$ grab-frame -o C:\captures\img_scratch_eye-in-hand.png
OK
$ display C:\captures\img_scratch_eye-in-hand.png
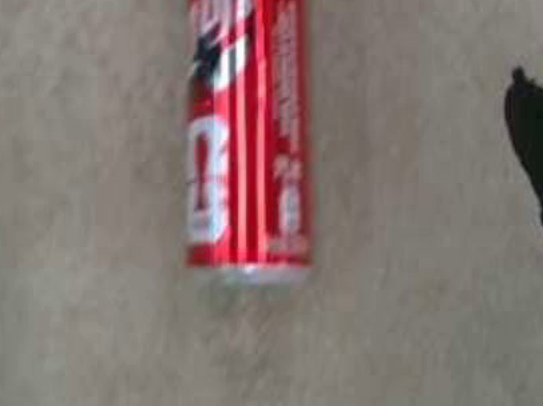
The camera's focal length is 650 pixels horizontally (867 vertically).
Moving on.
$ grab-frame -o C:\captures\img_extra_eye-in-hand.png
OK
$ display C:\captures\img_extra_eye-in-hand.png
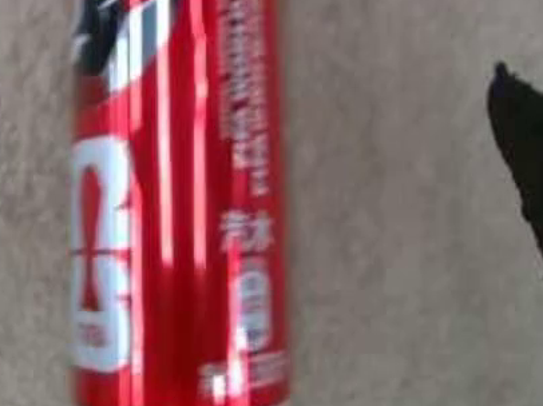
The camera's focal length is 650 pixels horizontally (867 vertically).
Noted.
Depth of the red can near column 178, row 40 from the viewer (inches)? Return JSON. {"result_in": 6}
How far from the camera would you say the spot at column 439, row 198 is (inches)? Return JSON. {"result_in": 8}
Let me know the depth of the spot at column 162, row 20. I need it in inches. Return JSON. {"result_in": 6}
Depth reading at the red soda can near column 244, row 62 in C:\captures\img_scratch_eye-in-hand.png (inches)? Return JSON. {"result_in": 11}
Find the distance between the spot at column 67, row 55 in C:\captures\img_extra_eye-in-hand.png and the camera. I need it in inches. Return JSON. {"result_in": 8}
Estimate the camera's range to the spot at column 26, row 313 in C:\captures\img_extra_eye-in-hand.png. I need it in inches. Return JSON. {"result_in": 8}
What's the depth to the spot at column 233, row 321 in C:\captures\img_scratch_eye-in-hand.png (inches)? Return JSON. {"result_in": 13}
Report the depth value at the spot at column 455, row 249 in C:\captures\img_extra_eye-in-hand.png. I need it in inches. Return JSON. {"result_in": 8}
